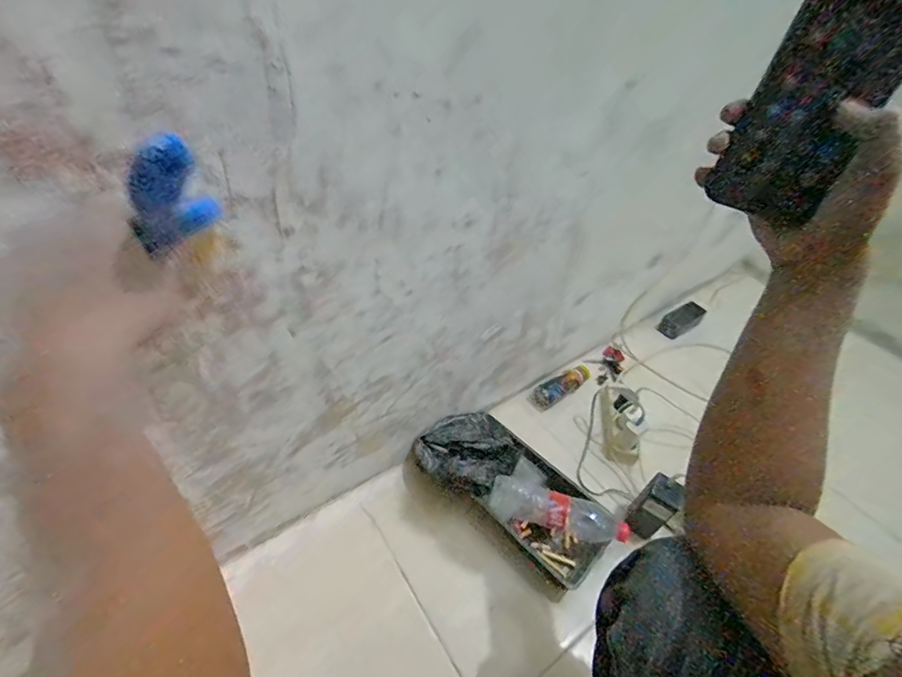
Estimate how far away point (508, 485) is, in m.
0.737
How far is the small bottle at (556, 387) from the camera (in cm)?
98.4
